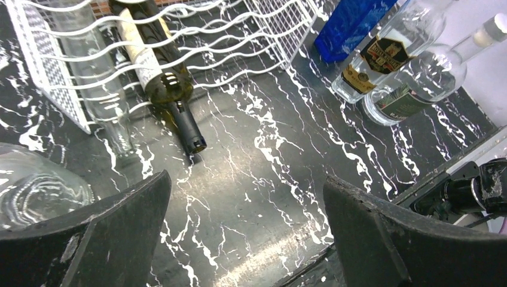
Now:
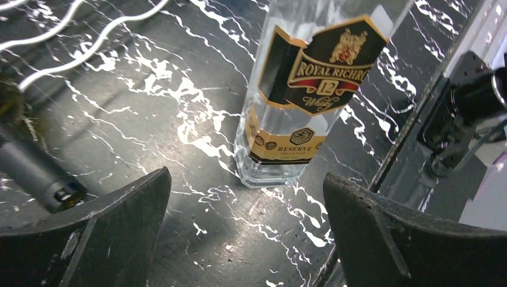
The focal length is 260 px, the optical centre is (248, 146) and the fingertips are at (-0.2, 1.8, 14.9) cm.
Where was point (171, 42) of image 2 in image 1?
[267, 90]
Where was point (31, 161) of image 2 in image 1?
[190, 123]
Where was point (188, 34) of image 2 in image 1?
[278, 89]
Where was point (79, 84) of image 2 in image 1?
[213, 95]
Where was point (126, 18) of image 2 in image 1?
[249, 70]
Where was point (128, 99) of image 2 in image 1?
[235, 112]
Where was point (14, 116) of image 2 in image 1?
[187, 100]
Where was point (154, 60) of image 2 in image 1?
[255, 96]
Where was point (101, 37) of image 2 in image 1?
[234, 77]
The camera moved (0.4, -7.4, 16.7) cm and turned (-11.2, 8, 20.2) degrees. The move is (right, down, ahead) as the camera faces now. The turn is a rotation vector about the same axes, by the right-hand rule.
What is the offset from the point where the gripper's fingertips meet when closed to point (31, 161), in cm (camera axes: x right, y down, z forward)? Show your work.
Match in image 1: (190, 123)
Lens distortion: small
Corrected for the turn = (190, 123) rotated by (11.2, -8, -20.2) degrees = (135, 99)
Shift in x = 135 - 31 = 104 px
Pixels from centre = 135 - 248 = -113 px
Depth = (focal length * move right - pixels from centre * move ahead) / shift = (260 * 0.4 - (-113) * 16.7) / 104 = (104 - (-1887.1)) / 104 = 1991.1 / 104 = 19.1 cm
Right of the camera: about -16.3 cm
Down from the camera: about 1.2 cm
Offset = (right, down, depth) - fingertips = (-16.3, 1.2, 19.1) - (-0.2, 1.8, 14.9) = (-16.1, -0.6, 4.2) cm
If I closed now, would that point be between the fingertips? no
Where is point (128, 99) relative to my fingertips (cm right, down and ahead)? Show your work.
Match in image 1: (235, 112)
Lens distortion: small
Corrected for the turn = (235, 112) rotated by (11.2, -8, -20.2) degrees = (176, 72)
Shift in x = 176 - 128 = 48 px
Pixels from centre = 176 - 248 = -72 px
Depth = (focal length * move right - pixels from centre * move ahead) / shift = (260 * 0.4 - (-72) * 16.7) / 48 = (104 - (-1202.4)) / 48 = 1306.4 / 48 = 27.2 cm
Right of the camera = (x - centre x) * depth / focal length = (128 - 248) * 27.2 / 260 = -12.6 cm
Down from the camera = (y - centre y) * depth / focal length = (99 - 146) * 27.2 / 260 = -4.9 cm
Offset = (right, down, depth) - fingertips = (-12.6, -4.9, 27.2) - (-0.2, 1.8, 14.9) = (-12.4, -6.7, 12.3) cm
If I closed now, would that point be between the fingertips? no
